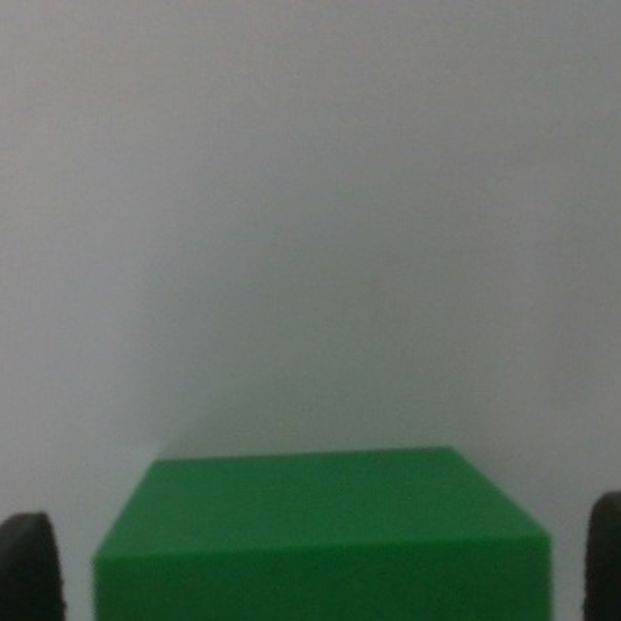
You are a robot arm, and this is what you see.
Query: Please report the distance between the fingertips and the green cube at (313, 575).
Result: 1.4 cm
